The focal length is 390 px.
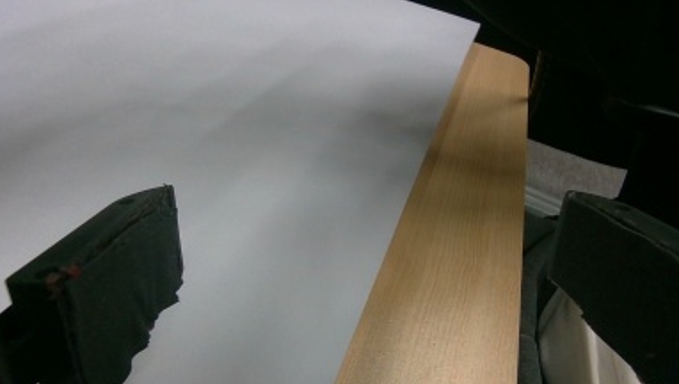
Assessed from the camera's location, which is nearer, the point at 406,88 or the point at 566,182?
the point at 406,88

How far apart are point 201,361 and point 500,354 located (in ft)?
0.44

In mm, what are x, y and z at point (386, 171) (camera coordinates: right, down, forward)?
(28, -12, 234)

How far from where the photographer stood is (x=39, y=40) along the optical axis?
264mm

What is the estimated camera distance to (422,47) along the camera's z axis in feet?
1.27

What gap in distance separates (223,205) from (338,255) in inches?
2.43

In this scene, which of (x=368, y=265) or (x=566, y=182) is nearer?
(x=368, y=265)

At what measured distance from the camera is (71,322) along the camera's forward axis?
55mm

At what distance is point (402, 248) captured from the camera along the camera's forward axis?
219 millimetres

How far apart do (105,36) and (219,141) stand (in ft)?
0.50

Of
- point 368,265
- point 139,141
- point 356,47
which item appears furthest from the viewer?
point 356,47

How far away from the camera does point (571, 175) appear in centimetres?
144.7

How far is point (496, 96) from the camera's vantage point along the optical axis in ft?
1.27

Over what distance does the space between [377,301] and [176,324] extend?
0.09 metres

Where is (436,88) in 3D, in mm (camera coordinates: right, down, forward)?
(82, -89, 330)

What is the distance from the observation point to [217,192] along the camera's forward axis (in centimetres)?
19.3

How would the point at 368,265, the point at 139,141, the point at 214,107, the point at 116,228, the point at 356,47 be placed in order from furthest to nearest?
1. the point at 356,47
2. the point at 214,107
3. the point at 139,141
4. the point at 368,265
5. the point at 116,228

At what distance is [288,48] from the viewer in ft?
1.07

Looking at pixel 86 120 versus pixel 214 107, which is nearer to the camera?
pixel 86 120

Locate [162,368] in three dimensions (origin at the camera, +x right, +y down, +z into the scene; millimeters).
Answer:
(-61, 60, 130)

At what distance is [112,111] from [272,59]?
13.0cm

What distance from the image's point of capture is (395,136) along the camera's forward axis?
0.865 ft

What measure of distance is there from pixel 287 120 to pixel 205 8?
18.8cm
